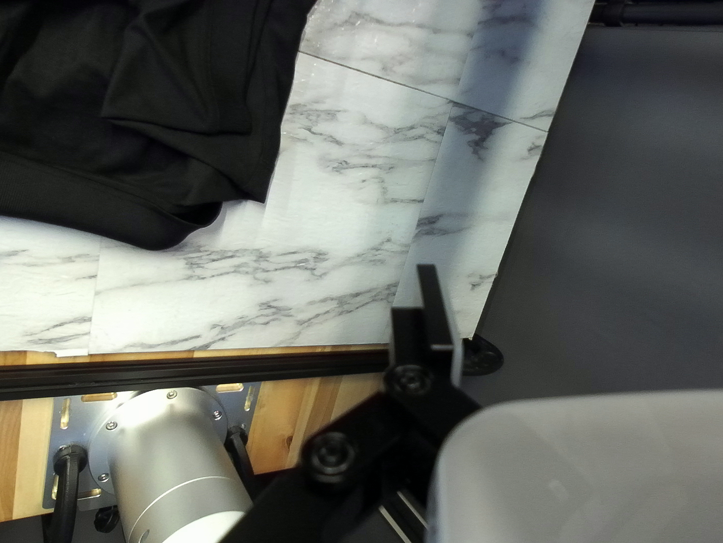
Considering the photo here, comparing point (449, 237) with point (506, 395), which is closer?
point (449, 237)

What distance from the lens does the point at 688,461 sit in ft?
0.217

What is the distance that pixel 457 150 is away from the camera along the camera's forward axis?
0.564 m

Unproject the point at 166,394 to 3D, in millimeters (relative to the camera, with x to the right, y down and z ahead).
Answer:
(-174, 111, 479)

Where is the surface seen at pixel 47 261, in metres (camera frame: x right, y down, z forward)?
(-0.233, -0.008, 0.398)

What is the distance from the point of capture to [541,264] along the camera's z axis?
0.648 m

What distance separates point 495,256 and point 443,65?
25.1 cm

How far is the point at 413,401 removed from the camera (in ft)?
0.318

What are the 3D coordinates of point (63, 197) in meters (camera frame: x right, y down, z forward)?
(-0.202, -0.050, 0.363)

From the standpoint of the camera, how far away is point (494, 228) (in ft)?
2.106

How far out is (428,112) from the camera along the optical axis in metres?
0.526

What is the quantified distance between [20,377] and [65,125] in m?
0.199

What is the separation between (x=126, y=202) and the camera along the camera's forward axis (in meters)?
0.384

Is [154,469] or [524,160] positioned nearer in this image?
[154,469]

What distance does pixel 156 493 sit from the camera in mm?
394

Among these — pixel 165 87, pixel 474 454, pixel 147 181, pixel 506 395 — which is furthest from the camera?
pixel 506 395

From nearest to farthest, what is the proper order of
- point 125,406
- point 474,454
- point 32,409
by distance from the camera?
point 474,454 < point 32,409 < point 125,406

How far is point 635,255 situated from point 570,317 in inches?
4.07

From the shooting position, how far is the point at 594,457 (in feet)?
0.222

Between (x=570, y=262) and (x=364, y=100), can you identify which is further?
(x=570, y=262)

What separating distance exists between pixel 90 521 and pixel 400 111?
1.584ft

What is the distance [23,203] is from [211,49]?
16.5 cm

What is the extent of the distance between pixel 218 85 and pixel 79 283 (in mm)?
186
